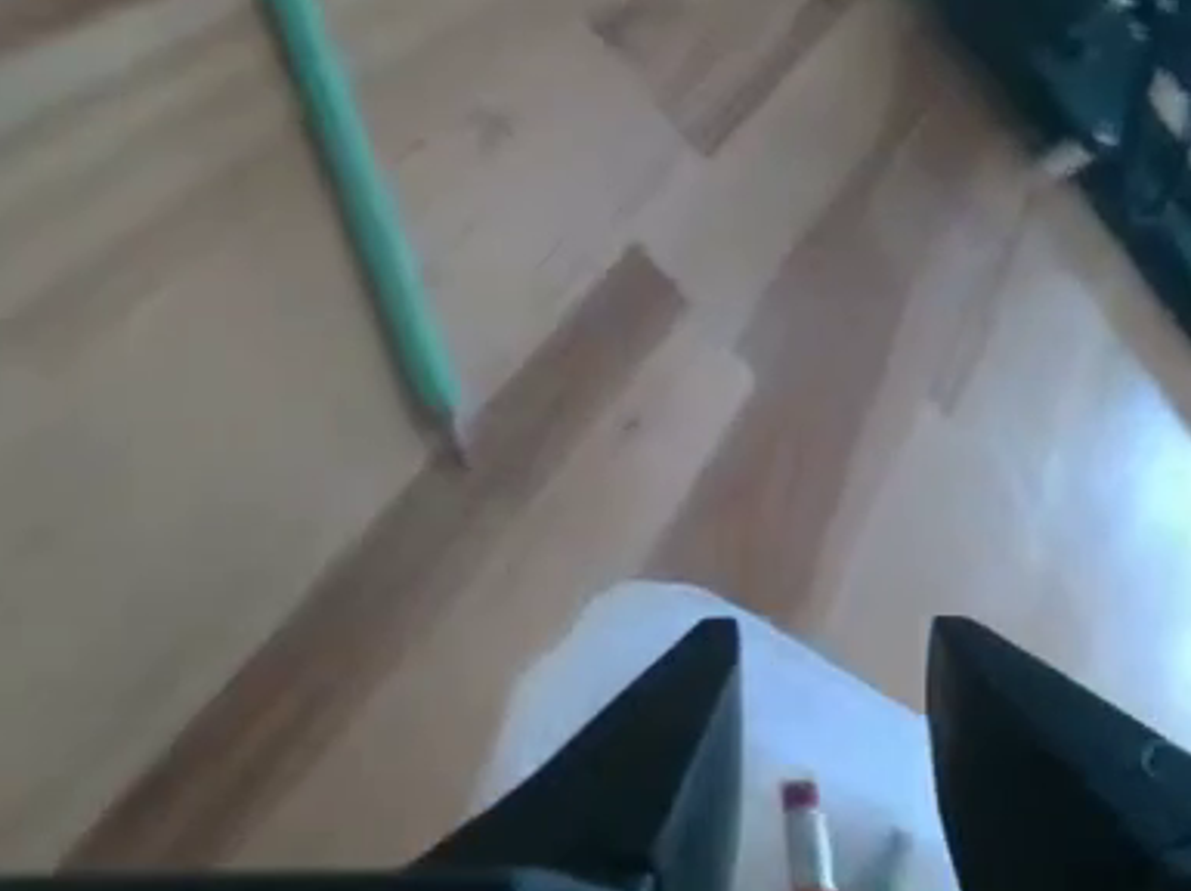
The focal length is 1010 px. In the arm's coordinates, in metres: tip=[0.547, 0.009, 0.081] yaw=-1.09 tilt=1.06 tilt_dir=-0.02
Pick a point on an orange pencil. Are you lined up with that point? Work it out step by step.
Orange pencil: pixel (815, 886)
Spot straight below the gripper: (477, 782)
Offset right in the picture: about 0.060 m
Offset up in the picture: about -0.012 m
Picture right, in the arm's axes = (cos(yaw), sin(yaw)) = (cos(-1.09), sin(-1.09)) = (0.462, -0.887)
Picture up, in the arm's axes = (-sin(yaw), cos(yaw)) = (0.887, 0.462)
Move = offset right * picture right + offset up * picture up = 0.060 * (0.462, -0.887) + (-0.012) * (0.887, 0.462) = (0.017, -0.059) m
Target = tip + move = (0.547, 0.009) + (0.017, -0.059) = (0.564, -0.050) m
Distance to move = sqrt(0.017^2 + (-0.059)^2) = 0.061 m
Lined up (within 0.02 m)? 0.061 >= 0.02, so no
